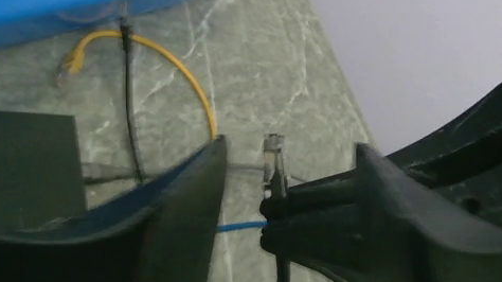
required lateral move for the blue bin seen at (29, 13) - Left.
